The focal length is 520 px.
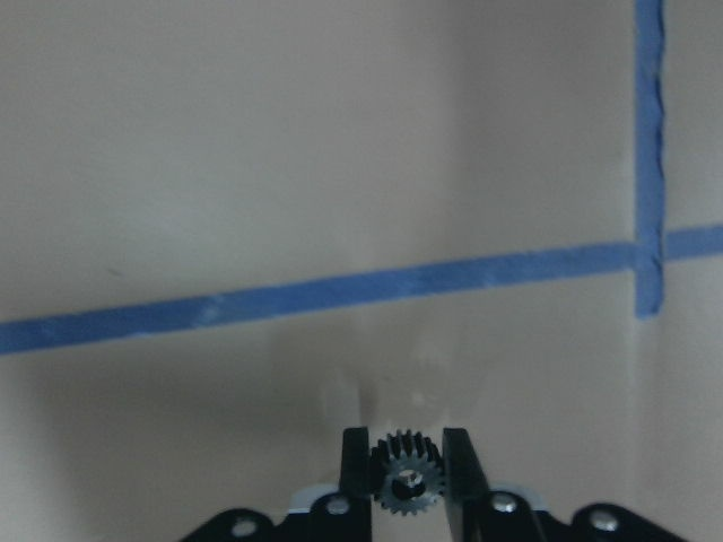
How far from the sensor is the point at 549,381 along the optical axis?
0.573ft

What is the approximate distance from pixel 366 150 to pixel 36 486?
0.151 m

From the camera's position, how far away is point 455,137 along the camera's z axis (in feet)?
0.501

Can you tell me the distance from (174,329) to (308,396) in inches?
1.85

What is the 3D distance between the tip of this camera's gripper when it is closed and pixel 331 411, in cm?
2.8

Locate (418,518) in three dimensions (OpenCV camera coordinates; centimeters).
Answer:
(1.4, 6.2, 13.2)

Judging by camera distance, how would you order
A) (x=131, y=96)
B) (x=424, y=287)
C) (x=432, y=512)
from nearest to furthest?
(x=432, y=512) → (x=131, y=96) → (x=424, y=287)

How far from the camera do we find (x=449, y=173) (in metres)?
0.155

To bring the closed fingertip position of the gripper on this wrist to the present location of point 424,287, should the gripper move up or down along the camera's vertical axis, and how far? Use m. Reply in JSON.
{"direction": "up", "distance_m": 0.053}

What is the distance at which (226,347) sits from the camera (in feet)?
0.534

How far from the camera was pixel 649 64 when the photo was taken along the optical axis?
5.99 inches

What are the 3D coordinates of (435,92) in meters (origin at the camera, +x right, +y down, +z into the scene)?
(0.020, -0.052, 0.149)

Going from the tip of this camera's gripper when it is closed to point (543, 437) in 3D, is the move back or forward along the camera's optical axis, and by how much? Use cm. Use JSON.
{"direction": "forward", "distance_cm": 2.0}

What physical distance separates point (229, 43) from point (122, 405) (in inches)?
4.48

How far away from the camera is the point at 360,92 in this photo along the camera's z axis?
0.148 metres

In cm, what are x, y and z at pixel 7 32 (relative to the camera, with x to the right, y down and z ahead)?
(-9.4, -6.3, 13.7)

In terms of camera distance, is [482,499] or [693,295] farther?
[693,295]

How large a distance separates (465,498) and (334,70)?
0.114 meters

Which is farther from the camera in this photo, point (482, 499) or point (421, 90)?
point (421, 90)

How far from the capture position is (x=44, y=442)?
0.166m

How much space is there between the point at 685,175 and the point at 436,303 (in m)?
0.086

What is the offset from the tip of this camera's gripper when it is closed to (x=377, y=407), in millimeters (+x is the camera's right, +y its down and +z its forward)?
(-8, -13, 12)

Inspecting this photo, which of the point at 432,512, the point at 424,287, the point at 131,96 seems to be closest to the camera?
the point at 432,512

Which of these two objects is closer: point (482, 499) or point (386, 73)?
point (482, 499)

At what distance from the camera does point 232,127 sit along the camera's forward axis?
147 mm

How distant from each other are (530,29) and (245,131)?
0.279ft

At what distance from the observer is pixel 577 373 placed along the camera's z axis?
175 millimetres
